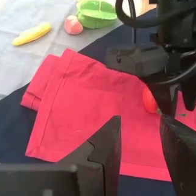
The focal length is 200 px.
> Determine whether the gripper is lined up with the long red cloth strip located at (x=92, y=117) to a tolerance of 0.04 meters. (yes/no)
no
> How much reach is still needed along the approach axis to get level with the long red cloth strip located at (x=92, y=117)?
about 13 centimeters
